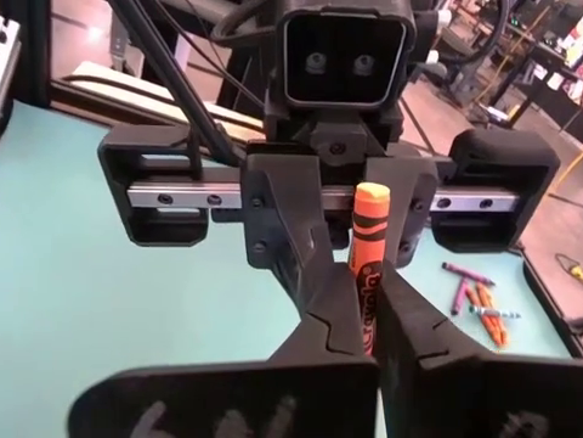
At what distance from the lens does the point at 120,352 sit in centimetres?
30.4

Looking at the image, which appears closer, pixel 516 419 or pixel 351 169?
pixel 516 419

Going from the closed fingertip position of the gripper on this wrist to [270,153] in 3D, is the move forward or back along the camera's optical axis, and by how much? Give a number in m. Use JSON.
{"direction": "forward", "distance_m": 0.040}

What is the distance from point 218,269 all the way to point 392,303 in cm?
33.3

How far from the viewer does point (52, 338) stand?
11.51 inches

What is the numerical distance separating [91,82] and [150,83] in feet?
0.223

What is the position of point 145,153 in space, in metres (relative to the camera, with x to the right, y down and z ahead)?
(-0.057, -0.026, 0.160)

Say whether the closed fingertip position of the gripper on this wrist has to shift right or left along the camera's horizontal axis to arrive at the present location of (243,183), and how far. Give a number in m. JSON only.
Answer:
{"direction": "left", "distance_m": 0.037}

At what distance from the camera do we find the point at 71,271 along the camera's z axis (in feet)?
1.102

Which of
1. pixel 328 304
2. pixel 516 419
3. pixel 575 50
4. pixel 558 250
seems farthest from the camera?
pixel 575 50

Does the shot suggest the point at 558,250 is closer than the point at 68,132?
No

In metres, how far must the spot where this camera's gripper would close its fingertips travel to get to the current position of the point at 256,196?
0.055

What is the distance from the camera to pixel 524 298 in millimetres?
588

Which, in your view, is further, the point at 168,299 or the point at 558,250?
the point at 558,250

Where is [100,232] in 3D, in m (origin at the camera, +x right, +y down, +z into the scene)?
(-0.174, 0.013, 0.374)

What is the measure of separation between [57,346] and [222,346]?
119mm

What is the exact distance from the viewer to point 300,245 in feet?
0.405

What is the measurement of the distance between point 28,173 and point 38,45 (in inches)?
5.24

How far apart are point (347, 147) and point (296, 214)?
0.040 meters

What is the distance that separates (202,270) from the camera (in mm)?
389

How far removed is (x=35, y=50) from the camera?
0.419m

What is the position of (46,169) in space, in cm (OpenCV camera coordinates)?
(-24.0, -4.8, 40.7)

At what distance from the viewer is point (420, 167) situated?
15.1 cm

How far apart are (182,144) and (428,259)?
47.6cm

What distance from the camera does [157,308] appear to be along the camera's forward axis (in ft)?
1.120

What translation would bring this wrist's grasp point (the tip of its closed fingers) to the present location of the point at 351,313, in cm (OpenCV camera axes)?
(-0.8, -0.1, -3.2)

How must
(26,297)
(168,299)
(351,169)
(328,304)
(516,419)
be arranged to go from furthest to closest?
(168,299) > (26,297) > (351,169) > (328,304) > (516,419)
